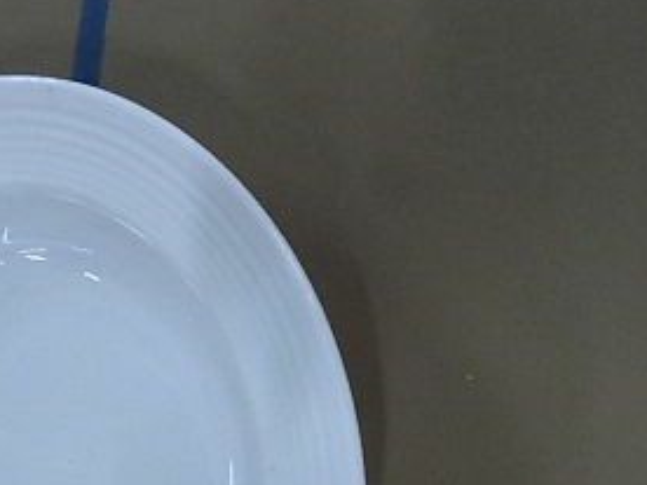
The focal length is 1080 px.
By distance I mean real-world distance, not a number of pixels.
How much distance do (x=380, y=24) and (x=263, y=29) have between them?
36 millimetres

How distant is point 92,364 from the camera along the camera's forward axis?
1.032 ft

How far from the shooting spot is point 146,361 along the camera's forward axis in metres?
0.306

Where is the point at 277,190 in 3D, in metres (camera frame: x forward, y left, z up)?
(0.303, 0.013, 0.014)

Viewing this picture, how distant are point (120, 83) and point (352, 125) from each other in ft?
0.257

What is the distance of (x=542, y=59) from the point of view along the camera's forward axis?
0.890ft

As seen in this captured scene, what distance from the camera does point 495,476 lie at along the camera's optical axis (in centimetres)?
27.4

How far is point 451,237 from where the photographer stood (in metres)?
0.281

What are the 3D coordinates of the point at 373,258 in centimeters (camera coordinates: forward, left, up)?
(29.0, -1.4, -0.4)

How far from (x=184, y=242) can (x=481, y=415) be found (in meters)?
0.088

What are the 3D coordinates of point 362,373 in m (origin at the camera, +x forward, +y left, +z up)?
(0.291, -0.010, -0.036)

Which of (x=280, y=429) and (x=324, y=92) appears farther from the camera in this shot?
(x=324, y=92)

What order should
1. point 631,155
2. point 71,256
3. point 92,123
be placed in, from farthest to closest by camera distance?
point 71,256 → point 92,123 → point 631,155

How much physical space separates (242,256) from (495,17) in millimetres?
88

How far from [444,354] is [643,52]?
90 millimetres

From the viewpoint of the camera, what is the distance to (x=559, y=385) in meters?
0.268

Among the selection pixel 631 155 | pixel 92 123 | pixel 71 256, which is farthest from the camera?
pixel 71 256

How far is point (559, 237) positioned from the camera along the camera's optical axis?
26.9 cm

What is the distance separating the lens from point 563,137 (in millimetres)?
269

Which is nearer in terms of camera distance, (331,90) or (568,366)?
(568,366)

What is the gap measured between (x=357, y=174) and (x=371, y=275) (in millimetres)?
28

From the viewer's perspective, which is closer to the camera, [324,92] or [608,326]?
[608,326]

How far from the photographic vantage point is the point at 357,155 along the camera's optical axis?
293 millimetres
